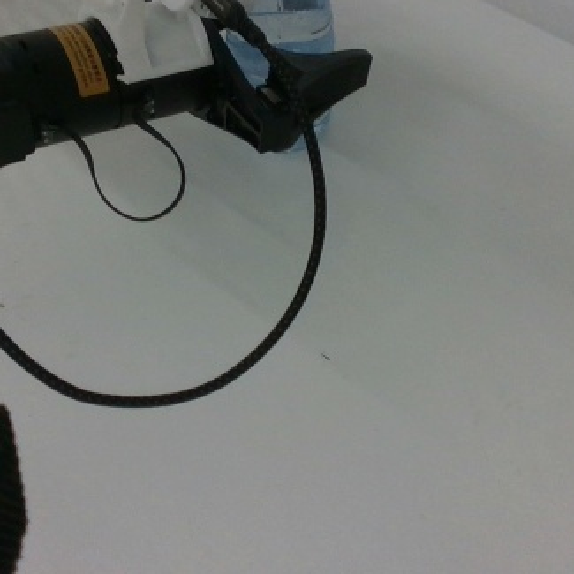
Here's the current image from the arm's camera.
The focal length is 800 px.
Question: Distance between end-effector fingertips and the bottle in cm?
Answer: 37.5

